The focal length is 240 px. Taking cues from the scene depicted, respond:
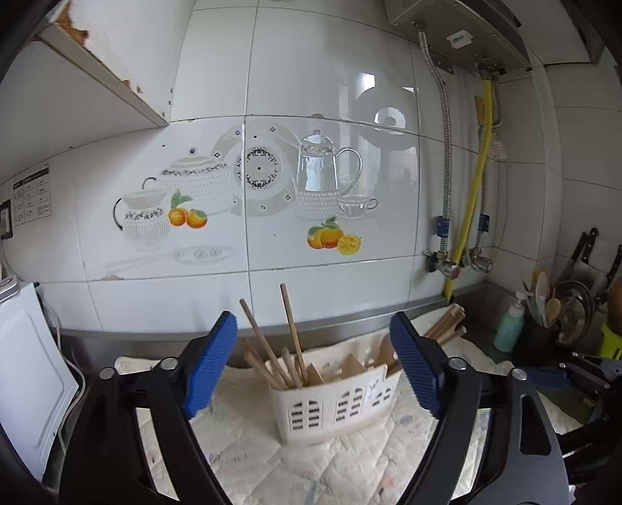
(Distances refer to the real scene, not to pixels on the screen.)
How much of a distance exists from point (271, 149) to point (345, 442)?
468 mm

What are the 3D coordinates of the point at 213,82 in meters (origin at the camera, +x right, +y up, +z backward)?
(-0.159, 0.268, -0.285)

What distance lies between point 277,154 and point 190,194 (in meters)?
0.148

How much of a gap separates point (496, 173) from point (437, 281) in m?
0.365

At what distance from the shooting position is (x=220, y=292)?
0.377 meters

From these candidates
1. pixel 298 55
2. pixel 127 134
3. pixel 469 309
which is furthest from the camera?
pixel 469 309

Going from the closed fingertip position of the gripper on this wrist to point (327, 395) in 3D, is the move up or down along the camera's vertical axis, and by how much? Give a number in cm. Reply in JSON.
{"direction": "down", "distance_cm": 14.0}

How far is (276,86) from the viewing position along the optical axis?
316 mm

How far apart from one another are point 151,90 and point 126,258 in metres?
0.269

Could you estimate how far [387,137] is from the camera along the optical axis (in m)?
0.392

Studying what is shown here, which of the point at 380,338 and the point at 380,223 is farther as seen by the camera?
the point at 380,223

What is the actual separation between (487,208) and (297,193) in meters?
0.515

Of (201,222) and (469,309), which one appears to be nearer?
(201,222)

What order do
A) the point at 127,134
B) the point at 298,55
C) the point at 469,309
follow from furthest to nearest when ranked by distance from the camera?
1. the point at 469,309
2. the point at 298,55
3. the point at 127,134

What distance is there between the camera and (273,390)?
0.770ft

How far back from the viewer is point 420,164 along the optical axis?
427 millimetres

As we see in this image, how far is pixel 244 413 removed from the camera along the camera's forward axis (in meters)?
0.325

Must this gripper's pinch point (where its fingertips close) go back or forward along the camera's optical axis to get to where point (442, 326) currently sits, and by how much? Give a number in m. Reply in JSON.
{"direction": "forward", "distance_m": 0.143}

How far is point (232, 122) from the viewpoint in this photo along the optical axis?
1.034 ft

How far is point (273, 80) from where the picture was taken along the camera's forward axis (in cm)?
31.3

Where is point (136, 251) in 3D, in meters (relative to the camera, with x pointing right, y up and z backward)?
(-0.292, 0.000, -0.316)

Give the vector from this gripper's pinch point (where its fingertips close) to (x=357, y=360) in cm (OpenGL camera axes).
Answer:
(6.3, -12.2, -18.5)

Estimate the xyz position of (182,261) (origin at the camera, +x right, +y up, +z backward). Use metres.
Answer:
(-0.212, -0.016, -0.345)

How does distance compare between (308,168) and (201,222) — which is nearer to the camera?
(201,222)

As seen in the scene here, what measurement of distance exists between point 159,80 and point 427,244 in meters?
0.568

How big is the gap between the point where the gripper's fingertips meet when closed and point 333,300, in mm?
321

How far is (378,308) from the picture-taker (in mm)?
481
